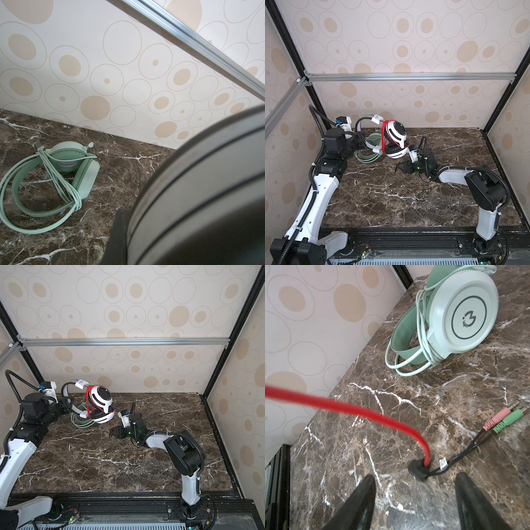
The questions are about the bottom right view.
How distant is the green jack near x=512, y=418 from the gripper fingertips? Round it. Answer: About 13 cm.
